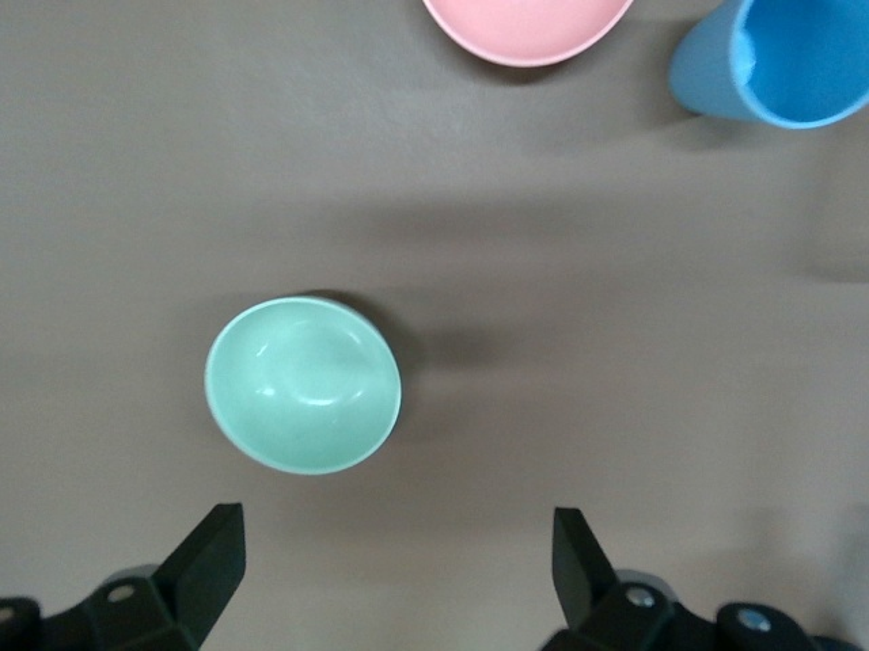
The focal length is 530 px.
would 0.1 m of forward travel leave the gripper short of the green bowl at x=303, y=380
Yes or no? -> Yes
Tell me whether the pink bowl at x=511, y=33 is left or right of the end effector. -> Right, as far as I can tell.
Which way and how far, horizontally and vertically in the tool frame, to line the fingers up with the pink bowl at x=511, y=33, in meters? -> Move 0.058 m to the right and 0.223 m up.
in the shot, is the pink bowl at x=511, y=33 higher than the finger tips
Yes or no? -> Yes.
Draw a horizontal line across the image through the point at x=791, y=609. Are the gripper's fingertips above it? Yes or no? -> Yes.
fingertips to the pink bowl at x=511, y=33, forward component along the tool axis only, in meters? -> 0.187 m forward.
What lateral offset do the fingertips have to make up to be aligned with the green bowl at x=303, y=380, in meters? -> I'd say 0.092 m to the left.
